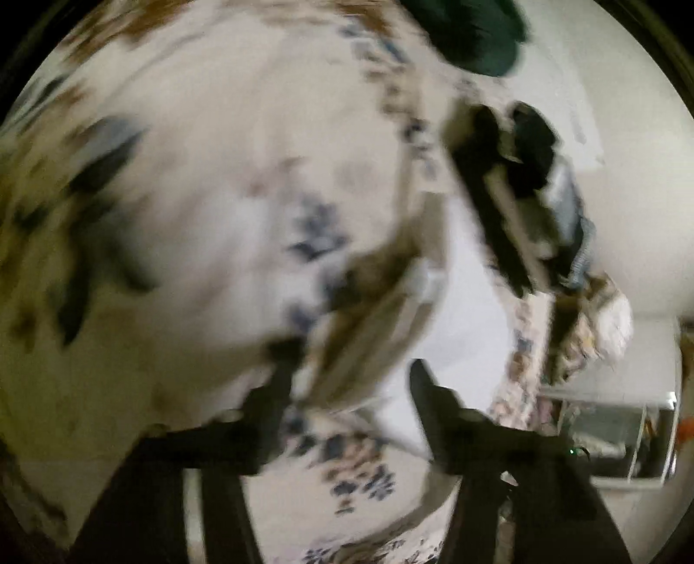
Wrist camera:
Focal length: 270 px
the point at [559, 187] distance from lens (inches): 10
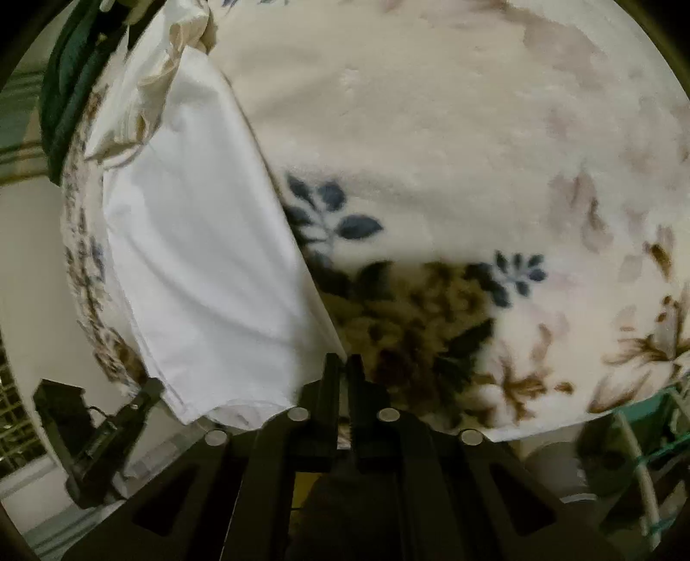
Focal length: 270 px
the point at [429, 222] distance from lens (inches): 4
